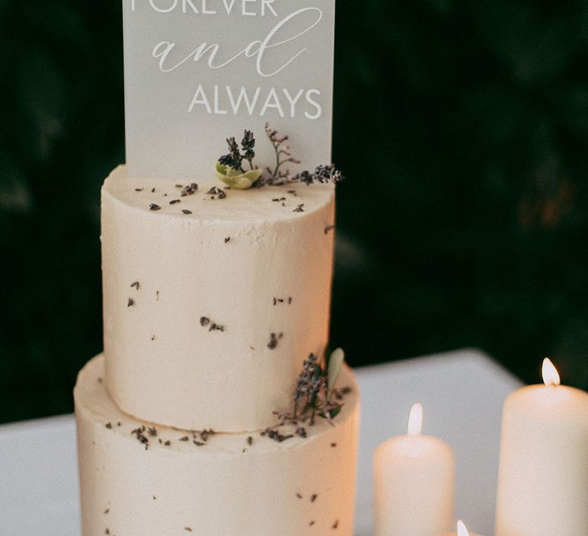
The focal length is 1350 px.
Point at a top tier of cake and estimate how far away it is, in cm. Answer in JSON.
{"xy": [212, 298], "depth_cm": 84.6}
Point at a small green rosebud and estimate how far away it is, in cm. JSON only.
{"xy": [236, 176], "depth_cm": 87.8}
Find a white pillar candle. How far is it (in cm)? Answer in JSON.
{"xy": [413, 482], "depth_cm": 93.8}
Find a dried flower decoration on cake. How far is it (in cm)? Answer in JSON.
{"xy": [269, 175], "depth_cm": 90.1}
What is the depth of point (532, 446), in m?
0.914
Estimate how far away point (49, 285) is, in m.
1.365
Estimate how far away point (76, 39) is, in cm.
127.6
